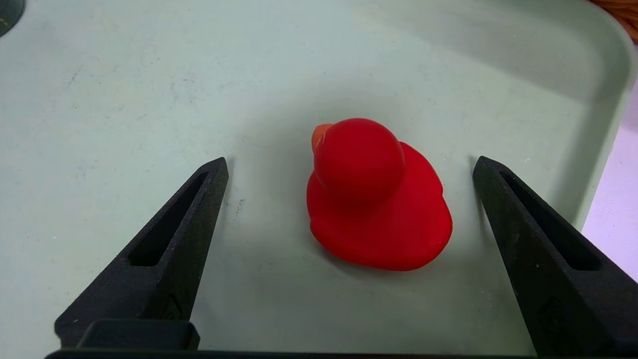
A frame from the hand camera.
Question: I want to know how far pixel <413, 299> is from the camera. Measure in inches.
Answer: 5 inches.

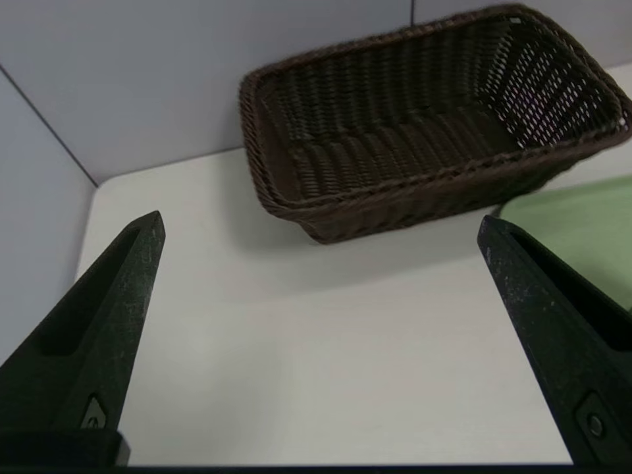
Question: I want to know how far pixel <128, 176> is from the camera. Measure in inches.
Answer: 21 inches.

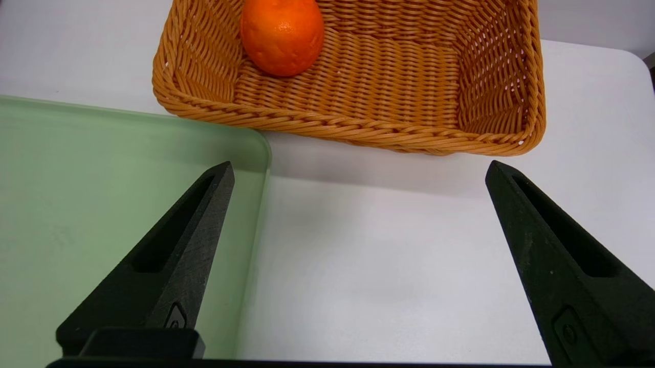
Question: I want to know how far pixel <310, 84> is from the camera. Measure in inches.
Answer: 13 inches.

